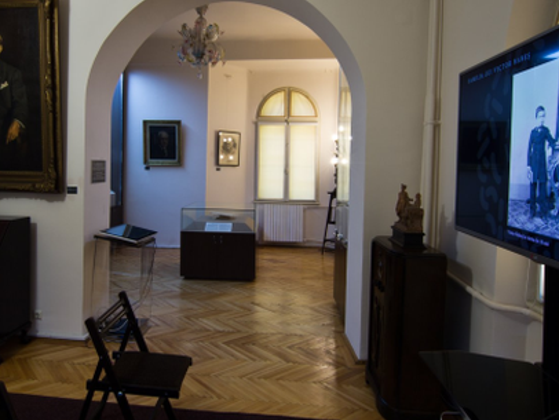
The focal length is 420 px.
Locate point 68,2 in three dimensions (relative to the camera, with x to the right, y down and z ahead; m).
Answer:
(-1.99, -1.95, 3.66)

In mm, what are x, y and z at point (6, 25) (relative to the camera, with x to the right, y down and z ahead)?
(-2550, -1719, 3598)

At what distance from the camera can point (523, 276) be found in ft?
8.38

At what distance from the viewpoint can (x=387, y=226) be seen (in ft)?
11.8

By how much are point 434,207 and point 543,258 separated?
2043 mm

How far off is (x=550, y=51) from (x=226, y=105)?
25.8 feet

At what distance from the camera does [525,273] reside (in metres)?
2.55

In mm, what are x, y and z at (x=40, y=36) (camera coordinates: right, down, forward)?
(-2190, -1588, 3562)

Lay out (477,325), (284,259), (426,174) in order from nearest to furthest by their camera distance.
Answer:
1. (477,325)
2. (426,174)
3. (284,259)

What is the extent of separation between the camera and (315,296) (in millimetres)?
5781

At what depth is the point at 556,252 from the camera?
4.45 ft

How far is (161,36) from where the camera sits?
7.94m

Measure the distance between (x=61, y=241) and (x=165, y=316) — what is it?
1507mm

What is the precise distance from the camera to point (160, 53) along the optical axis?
8.18 meters

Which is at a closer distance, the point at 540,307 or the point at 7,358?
the point at 540,307

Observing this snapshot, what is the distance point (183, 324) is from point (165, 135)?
4885 millimetres

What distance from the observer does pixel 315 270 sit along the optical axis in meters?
7.34

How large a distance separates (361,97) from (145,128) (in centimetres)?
587

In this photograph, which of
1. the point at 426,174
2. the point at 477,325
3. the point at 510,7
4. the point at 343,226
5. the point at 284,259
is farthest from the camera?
the point at 284,259

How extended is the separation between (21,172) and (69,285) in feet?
3.83

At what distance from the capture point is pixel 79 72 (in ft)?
12.2

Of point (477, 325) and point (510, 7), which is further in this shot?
point (477, 325)

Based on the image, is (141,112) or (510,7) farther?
(141,112)
